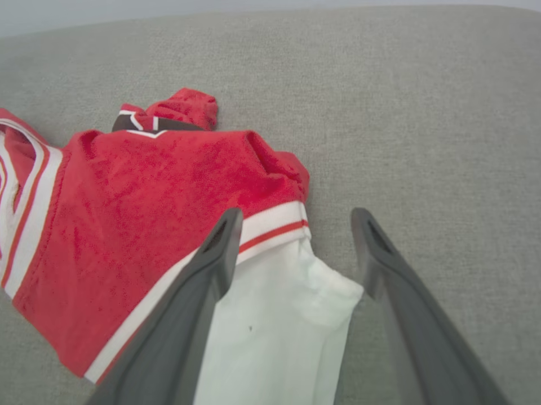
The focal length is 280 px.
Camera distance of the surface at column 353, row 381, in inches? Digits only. 5.8
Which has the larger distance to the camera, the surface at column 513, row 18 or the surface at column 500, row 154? surface at column 513, row 18
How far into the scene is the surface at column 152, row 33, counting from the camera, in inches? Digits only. 13.4
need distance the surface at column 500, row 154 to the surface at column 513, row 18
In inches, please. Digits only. 9.1
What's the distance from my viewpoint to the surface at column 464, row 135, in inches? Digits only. 8.0
